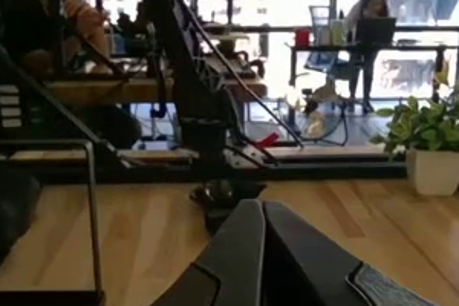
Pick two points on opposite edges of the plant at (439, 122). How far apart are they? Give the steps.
Actual size ≈ 6.8 cm
Endpoints: (439, 102), (440, 150)
Size in the image = √((440 − 439)² + (150 − 102)²) = 48 px
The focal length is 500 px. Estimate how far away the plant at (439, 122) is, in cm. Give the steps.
Depth = focal length × actual size ÷ size in the image = 500 × 6.8 ÷ 48 = 70.8 cm
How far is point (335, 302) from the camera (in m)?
0.065
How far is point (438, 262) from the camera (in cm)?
52.3
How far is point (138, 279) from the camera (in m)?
0.494
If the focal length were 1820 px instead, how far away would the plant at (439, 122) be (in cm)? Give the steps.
Depth = focal length × actual size ÷ size in the image = 1820 × 6.8 ÷ 48 = 257.8 cm
